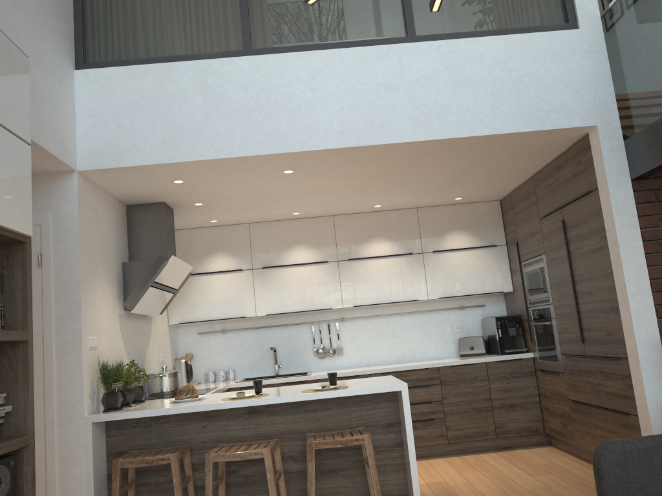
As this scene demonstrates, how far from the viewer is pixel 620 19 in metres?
3.80

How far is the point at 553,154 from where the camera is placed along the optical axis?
4.42 m

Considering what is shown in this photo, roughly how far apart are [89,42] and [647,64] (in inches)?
143

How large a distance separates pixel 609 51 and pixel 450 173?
4.61 ft

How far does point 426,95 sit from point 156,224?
2353mm

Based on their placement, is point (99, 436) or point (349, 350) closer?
point (99, 436)

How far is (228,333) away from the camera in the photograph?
5939 millimetres

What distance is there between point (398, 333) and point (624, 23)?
3.46 metres

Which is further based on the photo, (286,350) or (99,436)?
(286,350)

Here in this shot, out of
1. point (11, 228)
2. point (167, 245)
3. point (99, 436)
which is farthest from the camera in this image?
point (167, 245)

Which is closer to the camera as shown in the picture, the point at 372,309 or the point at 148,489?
the point at 148,489

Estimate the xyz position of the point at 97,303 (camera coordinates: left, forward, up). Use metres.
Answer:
(1.57, 3.86, -0.37)

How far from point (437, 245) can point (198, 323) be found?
254cm

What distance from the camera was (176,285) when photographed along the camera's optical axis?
495 cm

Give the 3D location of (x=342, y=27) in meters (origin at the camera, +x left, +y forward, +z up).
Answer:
(-0.08, 3.97, 1.53)

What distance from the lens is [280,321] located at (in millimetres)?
5971

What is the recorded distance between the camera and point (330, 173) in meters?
4.34

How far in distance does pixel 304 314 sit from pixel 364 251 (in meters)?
0.93

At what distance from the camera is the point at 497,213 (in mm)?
5872

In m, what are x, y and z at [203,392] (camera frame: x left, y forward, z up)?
(0.99, 4.44, -1.12)

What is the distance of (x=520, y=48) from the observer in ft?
12.9

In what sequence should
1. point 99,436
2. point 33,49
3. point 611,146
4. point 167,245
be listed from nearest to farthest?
point 33,49 < point 99,436 < point 611,146 < point 167,245

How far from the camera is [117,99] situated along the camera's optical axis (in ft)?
12.5
